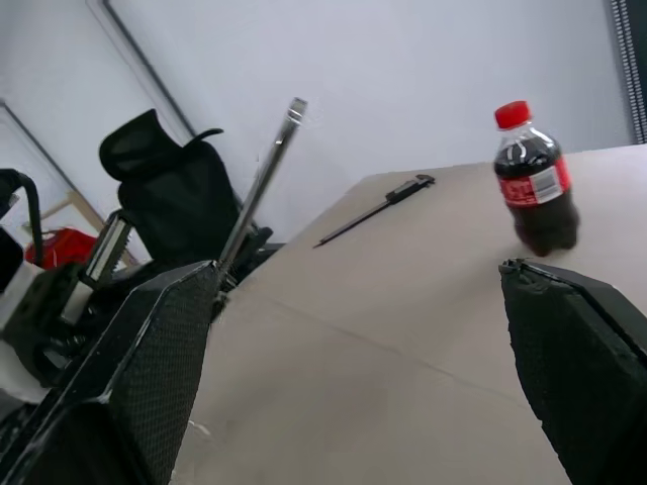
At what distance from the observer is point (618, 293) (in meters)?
0.07

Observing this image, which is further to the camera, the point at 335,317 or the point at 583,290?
the point at 335,317

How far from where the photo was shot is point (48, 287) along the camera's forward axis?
18.7 cm

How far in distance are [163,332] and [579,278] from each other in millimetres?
79

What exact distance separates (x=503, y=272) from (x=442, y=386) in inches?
10.33

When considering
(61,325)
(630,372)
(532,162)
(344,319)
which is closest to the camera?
(630,372)

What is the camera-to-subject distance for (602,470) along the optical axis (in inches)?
2.50

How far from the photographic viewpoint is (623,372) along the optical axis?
0.193 feet

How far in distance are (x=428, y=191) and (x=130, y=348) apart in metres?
0.64

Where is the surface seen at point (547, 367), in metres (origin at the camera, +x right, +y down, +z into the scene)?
(0.044, 0.024, 0.077)

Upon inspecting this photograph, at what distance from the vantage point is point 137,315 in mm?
67

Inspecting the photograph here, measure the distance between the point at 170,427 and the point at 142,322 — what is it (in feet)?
0.07

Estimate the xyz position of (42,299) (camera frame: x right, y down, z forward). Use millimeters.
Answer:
(-129, 27, 183)

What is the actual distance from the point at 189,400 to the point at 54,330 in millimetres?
138

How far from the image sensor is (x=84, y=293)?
194mm

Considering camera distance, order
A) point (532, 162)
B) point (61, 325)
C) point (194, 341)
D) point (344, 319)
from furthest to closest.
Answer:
1. point (344, 319)
2. point (532, 162)
3. point (61, 325)
4. point (194, 341)

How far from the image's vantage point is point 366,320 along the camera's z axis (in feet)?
1.48

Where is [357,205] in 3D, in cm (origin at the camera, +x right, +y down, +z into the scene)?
(7.1, -6.8, 76.3)

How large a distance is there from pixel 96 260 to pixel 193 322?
149 millimetres

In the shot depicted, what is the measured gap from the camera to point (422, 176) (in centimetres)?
70.1

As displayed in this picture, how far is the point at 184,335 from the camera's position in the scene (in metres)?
0.08

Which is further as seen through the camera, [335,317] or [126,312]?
[335,317]

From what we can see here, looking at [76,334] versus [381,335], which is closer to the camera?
[76,334]
